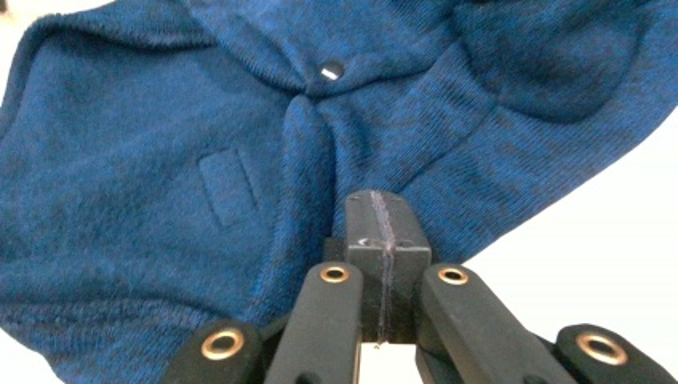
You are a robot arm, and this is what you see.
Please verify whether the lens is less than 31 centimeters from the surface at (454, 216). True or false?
True.
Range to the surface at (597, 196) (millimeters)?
About 141 millimeters.
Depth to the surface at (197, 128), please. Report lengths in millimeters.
About 167 millimeters.
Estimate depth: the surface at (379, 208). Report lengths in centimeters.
About 10.0 centimeters.
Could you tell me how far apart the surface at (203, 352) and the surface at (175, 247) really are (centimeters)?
About 8.4 centimeters.
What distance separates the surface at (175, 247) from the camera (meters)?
About 0.130 meters.
